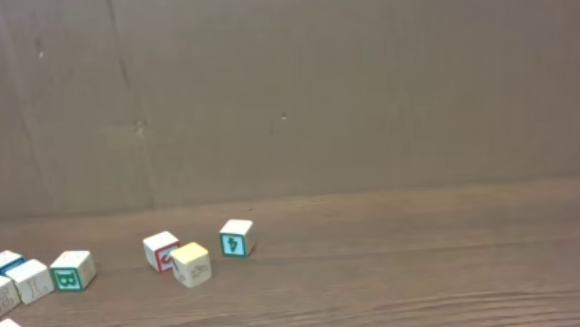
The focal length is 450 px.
(1) Would you mind estimating how wide the pale cube at (193, 269) is in inches?
Solution: 1.5 inches, roughly.
(2) What distance separates the green block at (67, 276) from the camera in inches?
Solution: Roughly 18.1 inches from the viewpoint.
